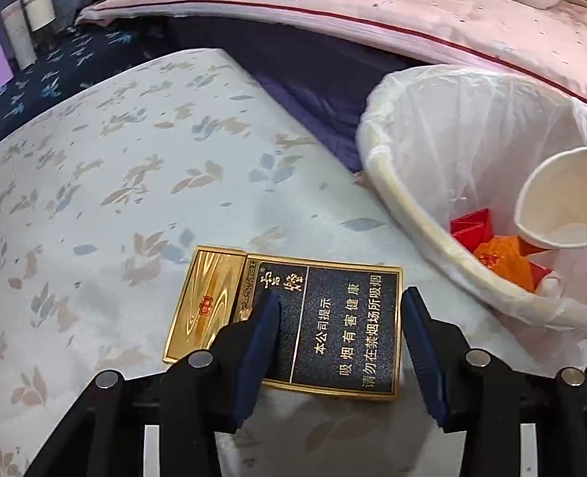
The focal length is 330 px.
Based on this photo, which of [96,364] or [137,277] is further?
[137,277]

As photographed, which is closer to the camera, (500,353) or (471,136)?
(500,353)

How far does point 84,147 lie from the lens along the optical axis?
0.231 meters

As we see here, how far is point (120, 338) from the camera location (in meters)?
0.137

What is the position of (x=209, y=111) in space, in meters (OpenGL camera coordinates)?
(-0.067, 0.096, -0.239)

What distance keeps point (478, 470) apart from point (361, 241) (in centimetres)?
11.8

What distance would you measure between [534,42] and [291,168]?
32.9 cm

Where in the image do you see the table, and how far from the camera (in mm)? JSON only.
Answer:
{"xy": [67, 204], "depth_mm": 195}

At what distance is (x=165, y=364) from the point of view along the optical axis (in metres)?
0.130

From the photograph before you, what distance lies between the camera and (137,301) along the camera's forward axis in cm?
14.8

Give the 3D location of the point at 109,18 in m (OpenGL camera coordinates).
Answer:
(-0.450, 0.483, -0.553)

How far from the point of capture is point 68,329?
5.55 inches

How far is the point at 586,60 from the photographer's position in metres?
0.241

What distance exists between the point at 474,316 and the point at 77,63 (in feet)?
2.369

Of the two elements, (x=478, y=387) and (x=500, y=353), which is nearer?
(x=478, y=387)

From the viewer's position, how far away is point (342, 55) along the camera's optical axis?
17.90 inches

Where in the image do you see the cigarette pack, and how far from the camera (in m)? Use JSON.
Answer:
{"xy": [287, 323], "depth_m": 0.130}

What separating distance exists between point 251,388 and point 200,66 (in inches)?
12.48

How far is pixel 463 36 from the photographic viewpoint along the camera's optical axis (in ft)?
0.797

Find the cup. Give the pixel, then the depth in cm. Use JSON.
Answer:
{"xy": [577, 198], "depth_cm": 13.1}
